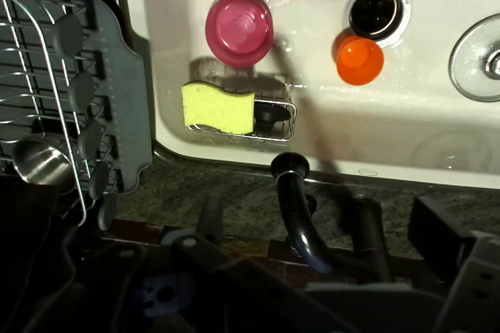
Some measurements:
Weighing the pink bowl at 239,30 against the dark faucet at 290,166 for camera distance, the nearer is the dark faucet.
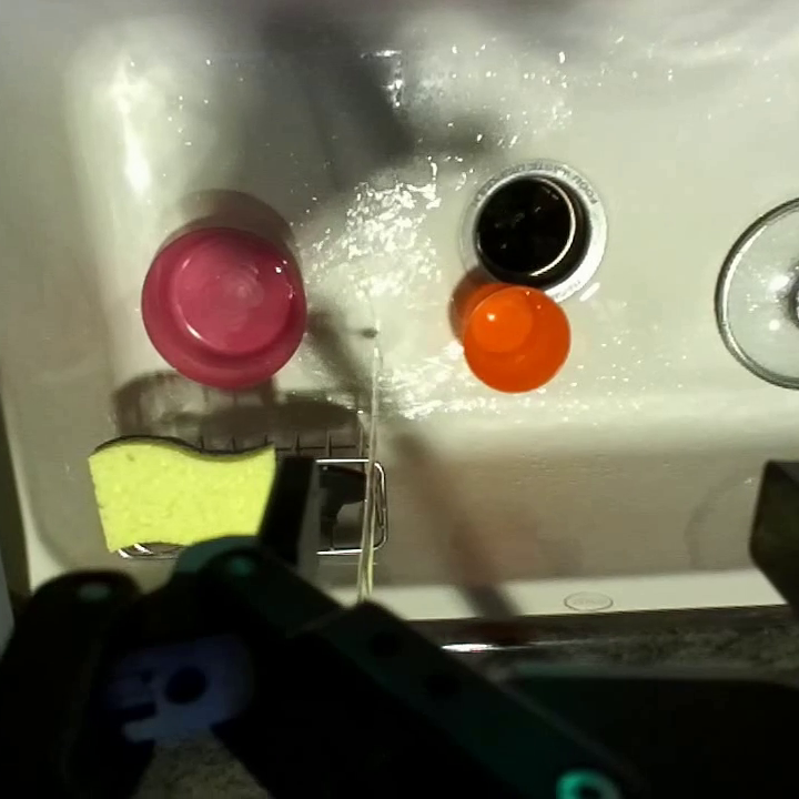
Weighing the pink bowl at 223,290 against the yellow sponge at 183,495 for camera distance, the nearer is the yellow sponge.
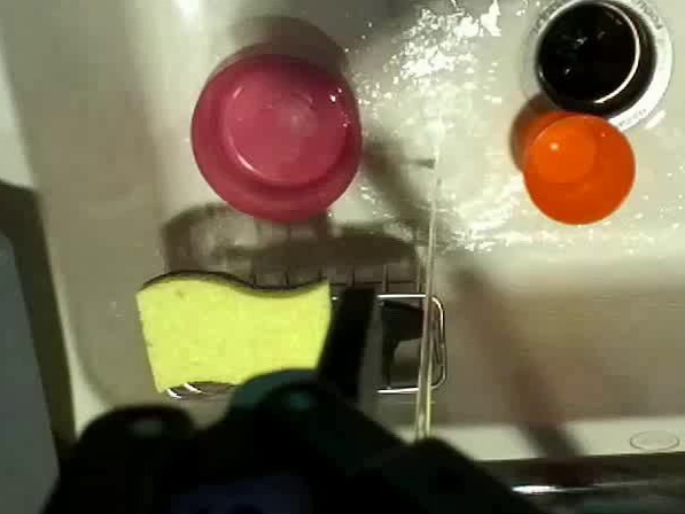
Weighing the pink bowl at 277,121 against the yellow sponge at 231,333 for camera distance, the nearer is the yellow sponge.
